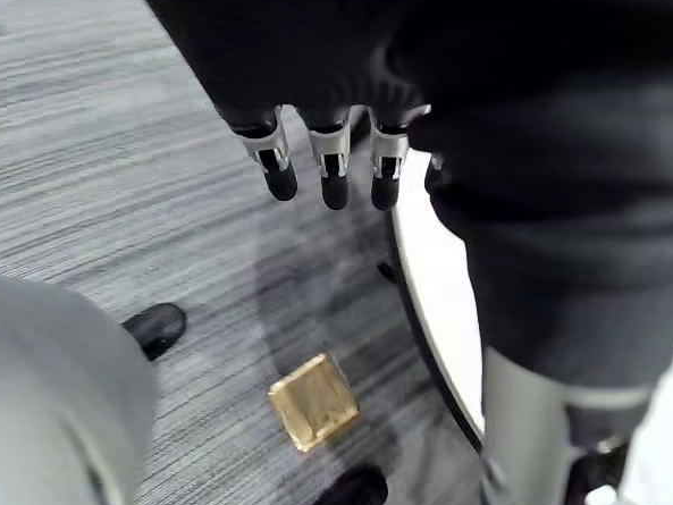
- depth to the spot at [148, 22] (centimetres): 71
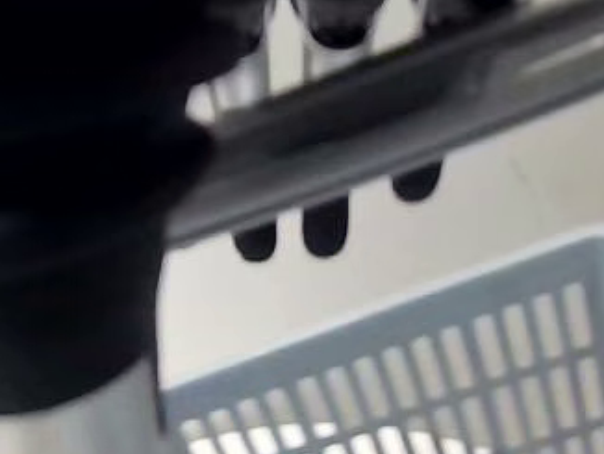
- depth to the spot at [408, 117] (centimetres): 9
